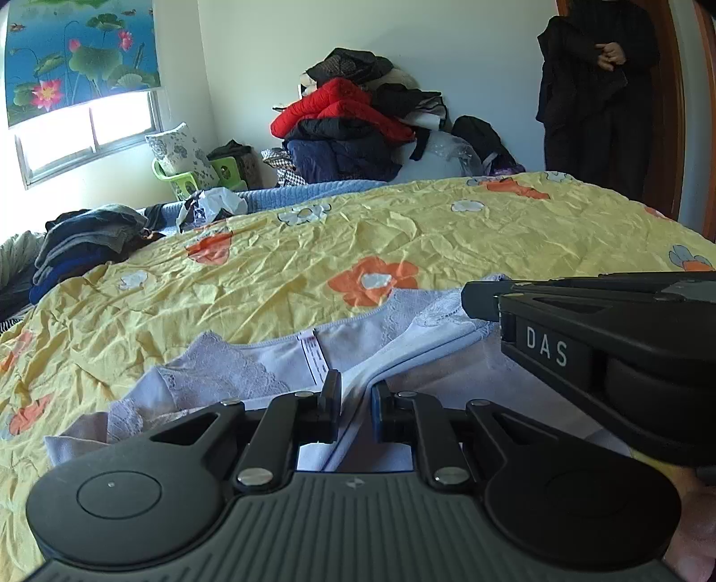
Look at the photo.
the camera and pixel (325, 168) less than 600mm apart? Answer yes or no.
no
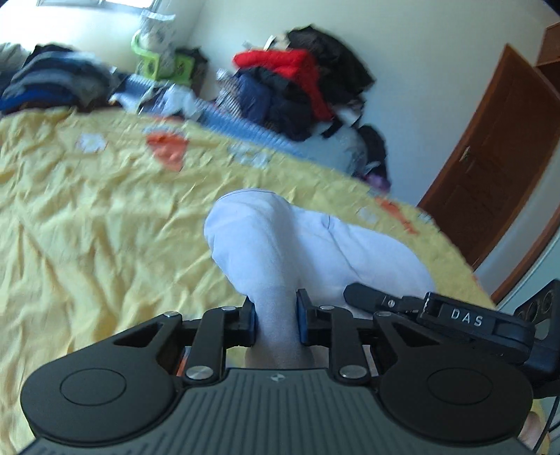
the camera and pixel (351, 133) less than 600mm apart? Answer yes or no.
no
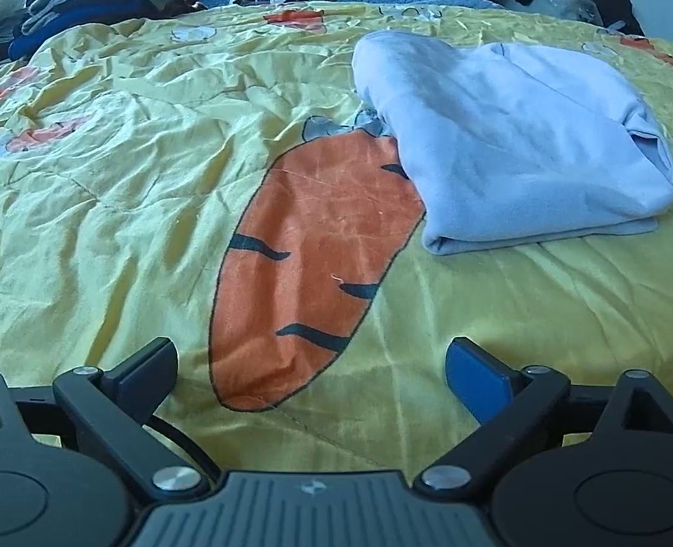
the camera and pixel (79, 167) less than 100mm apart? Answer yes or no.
no
